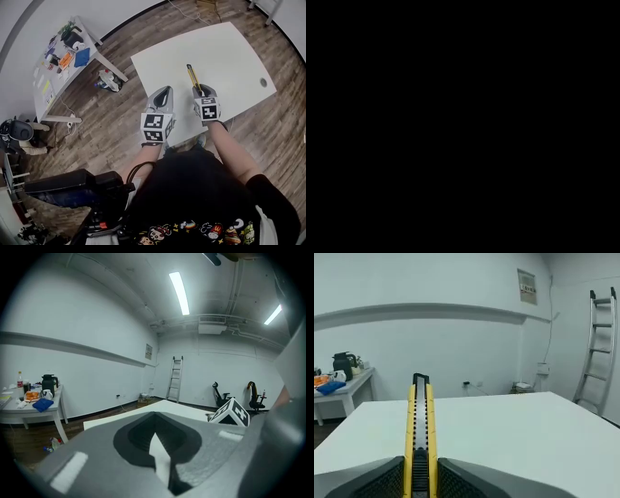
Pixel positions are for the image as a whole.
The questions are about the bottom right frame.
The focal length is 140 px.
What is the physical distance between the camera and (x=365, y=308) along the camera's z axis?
123.5 cm

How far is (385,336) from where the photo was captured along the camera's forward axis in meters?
1.446

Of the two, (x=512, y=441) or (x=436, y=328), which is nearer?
(x=512, y=441)

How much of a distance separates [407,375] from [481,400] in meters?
1.376

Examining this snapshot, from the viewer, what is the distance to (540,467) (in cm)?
23.3

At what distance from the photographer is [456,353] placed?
6.115ft

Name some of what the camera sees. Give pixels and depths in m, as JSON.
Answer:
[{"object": "utility knife", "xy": [417, 454], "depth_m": 0.092}]

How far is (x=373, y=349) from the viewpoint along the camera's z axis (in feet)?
4.592

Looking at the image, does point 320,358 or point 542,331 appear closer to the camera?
point 320,358

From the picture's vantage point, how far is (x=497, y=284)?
6.106ft

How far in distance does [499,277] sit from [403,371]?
1903 mm

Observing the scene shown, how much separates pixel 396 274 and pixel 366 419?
5.616 ft

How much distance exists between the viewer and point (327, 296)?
96.8 centimetres

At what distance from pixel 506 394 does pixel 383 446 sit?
2.277 metres

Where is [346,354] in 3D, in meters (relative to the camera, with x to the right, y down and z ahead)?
(-0.878, -0.191, 0.766)

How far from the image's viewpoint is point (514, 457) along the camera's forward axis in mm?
257

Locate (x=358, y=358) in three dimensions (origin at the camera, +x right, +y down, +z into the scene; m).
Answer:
(-1.030, -0.204, 1.065)

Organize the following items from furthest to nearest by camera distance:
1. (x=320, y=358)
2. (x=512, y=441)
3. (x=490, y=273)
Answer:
(x=490, y=273)
(x=320, y=358)
(x=512, y=441)
